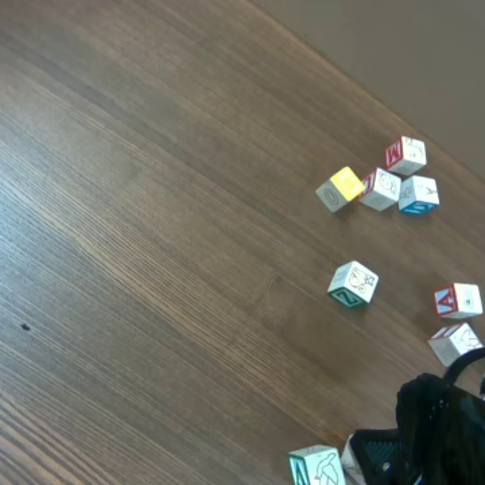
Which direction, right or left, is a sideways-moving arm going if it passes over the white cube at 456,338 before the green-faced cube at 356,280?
left
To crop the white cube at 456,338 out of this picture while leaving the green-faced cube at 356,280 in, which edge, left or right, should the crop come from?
right
